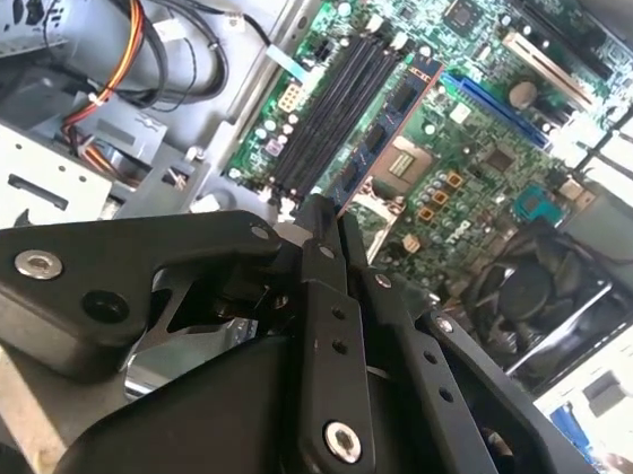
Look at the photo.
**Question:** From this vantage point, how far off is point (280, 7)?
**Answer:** About 32.2cm.

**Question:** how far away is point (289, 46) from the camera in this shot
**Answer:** About 33.1cm.

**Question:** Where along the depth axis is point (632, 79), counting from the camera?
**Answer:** About 33.9cm.

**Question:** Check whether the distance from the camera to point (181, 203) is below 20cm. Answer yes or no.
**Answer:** No.

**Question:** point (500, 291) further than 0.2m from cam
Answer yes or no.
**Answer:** Yes.

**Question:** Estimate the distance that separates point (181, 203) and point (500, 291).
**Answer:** About 24.1cm.

